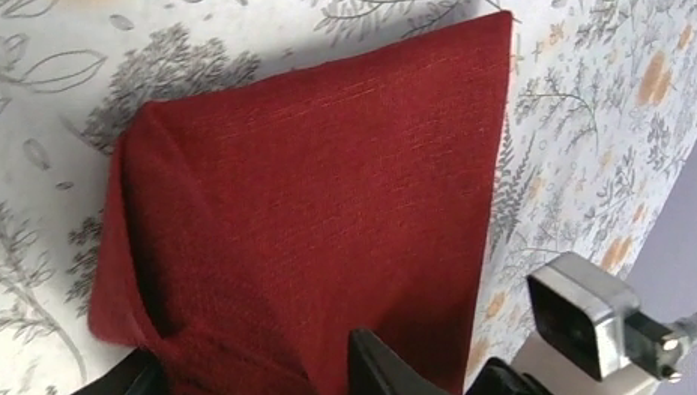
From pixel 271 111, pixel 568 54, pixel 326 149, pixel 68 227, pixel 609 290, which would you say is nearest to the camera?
pixel 68 227

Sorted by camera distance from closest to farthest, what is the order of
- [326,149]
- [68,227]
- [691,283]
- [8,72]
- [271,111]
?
1. [8,72]
2. [68,227]
3. [271,111]
4. [326,149]
5. [691,283]

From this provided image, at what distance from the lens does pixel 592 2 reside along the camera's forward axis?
36.6cm

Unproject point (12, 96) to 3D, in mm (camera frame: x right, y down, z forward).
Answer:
(-74, -22, 137)

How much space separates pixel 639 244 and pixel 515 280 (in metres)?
0.306

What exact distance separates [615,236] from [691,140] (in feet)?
0.536

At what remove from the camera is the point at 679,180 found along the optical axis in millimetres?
758

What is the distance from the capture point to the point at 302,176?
209mm

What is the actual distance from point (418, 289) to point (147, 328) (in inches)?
6.91

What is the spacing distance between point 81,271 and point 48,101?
4.8 cm

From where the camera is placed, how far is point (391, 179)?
0.244 m

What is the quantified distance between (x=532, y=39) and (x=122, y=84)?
0.227m

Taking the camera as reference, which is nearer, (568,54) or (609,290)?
(609,290)

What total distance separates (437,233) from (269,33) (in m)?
0.125

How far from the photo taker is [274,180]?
200mm

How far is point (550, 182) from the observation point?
420 millimetres

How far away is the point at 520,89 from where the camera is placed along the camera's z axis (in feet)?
1.105

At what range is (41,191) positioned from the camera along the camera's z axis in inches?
5.88

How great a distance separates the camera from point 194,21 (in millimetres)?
169

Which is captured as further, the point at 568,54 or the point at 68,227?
the point at 568,54

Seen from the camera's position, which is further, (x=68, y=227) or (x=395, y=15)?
(x=395, y=15)

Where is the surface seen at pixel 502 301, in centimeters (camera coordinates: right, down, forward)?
(10.0, 6.9, 43.6)

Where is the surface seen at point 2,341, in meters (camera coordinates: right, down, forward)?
(-0.089, 0.037, 0.154)
